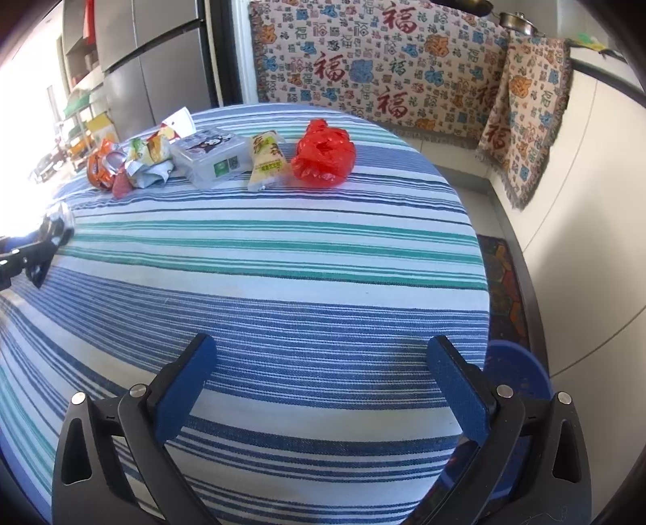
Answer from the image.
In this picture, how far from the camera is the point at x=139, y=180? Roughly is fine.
192 mm
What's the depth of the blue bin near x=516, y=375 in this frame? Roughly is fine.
314 mm
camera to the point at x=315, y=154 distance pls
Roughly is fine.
175 mm
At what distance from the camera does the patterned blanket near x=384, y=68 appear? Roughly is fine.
651 mm
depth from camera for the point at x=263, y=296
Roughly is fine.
129 mm
